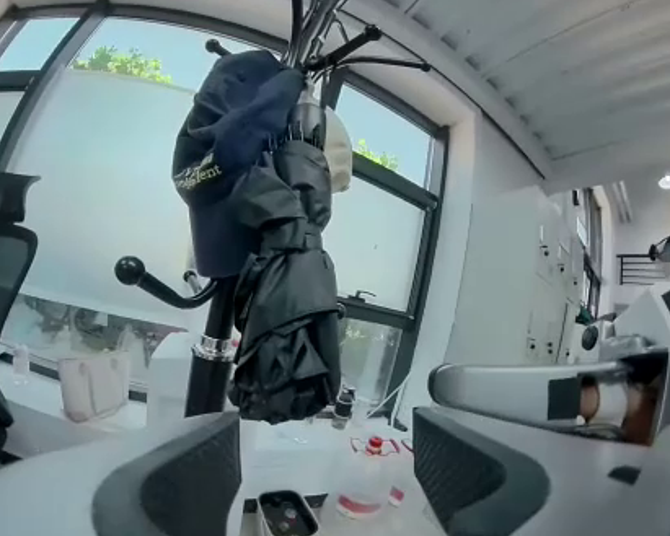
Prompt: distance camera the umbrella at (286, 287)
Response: ~0.16 metres

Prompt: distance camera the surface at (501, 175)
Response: ~1.59 metres

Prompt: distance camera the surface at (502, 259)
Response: ~1.13 metres

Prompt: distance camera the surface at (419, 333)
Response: ~1.49 metres

